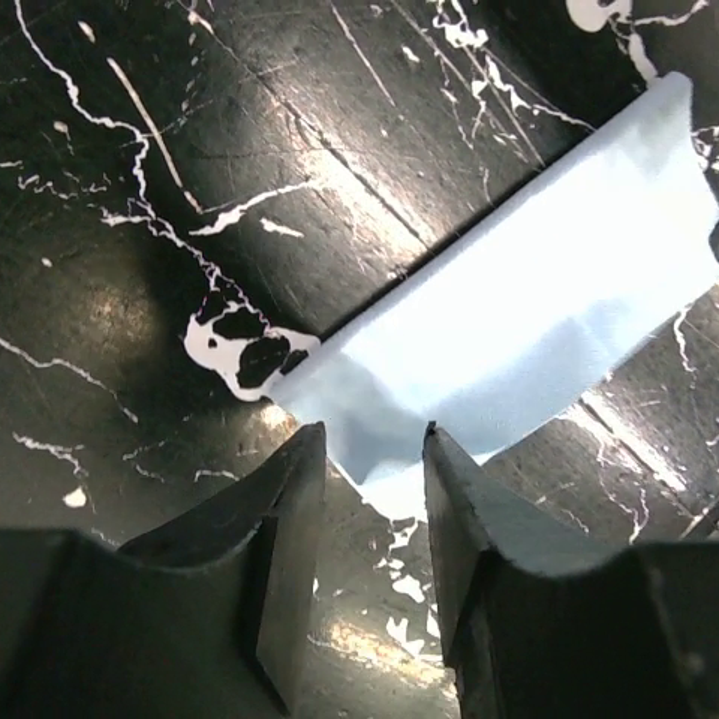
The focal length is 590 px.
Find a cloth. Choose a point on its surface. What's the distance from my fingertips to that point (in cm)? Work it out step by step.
Where the fingertips would meet: pixel (373, 441), depth ≈ 14.9 cm
Cloth: pixel (529, 330), depth ≈ 17.6 cm
Forward = object depth - fingertip depth = 17.6 - 14.9 = 2.7 cm
Right of the fingertips ≈ 4.7 cm
Down from the fingertips ≈ -3.0 cm
Distance = √(forward² + right² + down²) = √(2.7² + 4.7² + (-3.0)²) = 6.2 cm
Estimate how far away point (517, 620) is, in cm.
6.4
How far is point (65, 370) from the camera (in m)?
0.144
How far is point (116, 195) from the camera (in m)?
0.133
